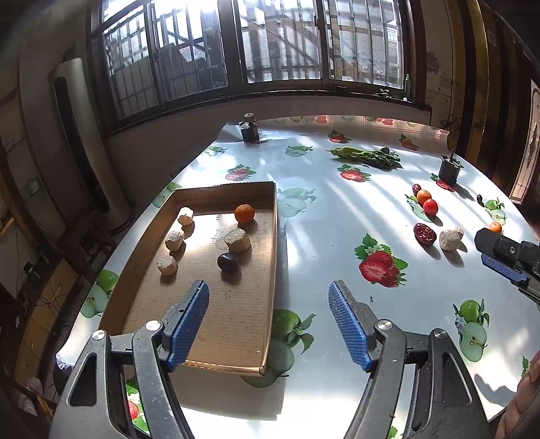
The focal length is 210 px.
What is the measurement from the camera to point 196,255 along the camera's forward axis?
0.288m

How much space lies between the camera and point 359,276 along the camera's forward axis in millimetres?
237

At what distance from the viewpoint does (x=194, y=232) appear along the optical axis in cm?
32.6

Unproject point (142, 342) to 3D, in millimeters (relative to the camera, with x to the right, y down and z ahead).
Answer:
(-50, 45, 61)

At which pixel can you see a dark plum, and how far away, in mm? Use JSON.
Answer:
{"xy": [227, 261], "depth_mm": 250}

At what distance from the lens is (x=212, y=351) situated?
0.184 metres

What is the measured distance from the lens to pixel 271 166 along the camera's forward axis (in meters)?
0.489

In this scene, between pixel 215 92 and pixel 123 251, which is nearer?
pixel 123 251

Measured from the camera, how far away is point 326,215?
33.1 cm

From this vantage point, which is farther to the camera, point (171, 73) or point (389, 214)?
point (171, 73)

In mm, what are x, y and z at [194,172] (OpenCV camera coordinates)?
(-189, -139, 489)

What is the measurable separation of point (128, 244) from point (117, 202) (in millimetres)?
1706

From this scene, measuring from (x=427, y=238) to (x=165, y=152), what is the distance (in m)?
1.716

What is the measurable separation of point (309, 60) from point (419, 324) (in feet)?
4.904

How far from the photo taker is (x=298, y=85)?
114.5 cm

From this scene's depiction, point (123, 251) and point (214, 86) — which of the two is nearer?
point (123, 251)

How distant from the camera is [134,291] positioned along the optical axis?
0.789 ft

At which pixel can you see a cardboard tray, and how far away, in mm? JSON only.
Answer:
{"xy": [209, 324], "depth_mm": 207}

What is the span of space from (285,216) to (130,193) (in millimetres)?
2016
